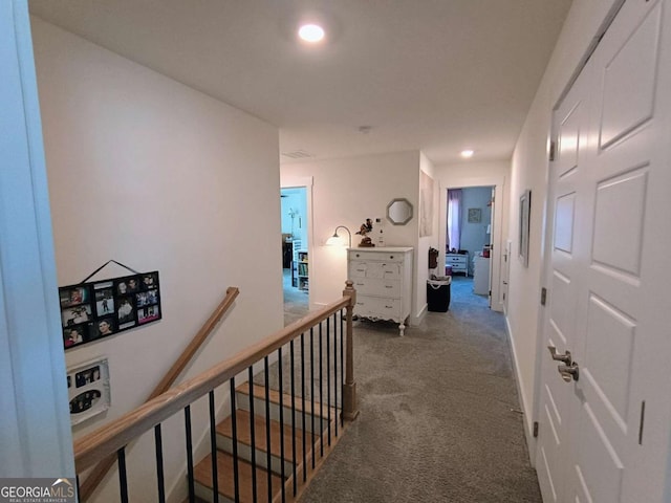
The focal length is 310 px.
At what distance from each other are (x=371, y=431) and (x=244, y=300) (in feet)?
4.89

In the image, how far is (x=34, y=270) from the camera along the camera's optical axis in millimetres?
469

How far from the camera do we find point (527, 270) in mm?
2459

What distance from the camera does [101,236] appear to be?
175cm

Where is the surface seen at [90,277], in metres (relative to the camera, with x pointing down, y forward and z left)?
(0.14, 1.71, 1.34)

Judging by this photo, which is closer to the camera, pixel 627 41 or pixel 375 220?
pixel 627 41

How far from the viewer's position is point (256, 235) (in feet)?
9.66

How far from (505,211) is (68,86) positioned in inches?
207

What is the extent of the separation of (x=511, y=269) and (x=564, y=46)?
3.02 m

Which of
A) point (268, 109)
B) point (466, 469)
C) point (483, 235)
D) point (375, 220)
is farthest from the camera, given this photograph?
point (483, 235)

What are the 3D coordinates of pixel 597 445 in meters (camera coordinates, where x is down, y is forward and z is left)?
(0.59, 0.94, -0.79)

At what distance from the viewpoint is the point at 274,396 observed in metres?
2.66

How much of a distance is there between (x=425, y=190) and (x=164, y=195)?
3.49 m

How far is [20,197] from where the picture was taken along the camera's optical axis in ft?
1.48

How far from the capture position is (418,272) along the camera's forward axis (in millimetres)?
4398

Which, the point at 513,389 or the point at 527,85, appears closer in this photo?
the point at 527,85

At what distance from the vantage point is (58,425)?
504 mm

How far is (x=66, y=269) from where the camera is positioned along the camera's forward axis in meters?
1.60

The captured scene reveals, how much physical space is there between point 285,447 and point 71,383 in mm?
1478

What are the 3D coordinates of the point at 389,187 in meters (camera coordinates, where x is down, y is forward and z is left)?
(-0.90, 4.35, -0.75)

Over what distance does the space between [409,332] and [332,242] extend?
1715 mm

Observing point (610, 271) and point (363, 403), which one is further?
point (363, 403)

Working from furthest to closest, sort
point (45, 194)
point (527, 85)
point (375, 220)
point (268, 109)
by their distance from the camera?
point (375, 220) > point (268, 109) > point (527, 85) > point (45, 194)
